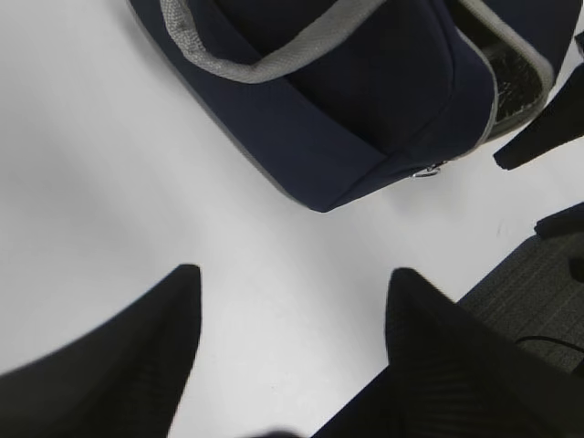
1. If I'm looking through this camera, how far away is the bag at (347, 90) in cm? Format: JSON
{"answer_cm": 21}
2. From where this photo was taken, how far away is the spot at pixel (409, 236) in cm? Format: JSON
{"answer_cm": 37}
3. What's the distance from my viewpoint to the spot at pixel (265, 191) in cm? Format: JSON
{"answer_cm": 35}
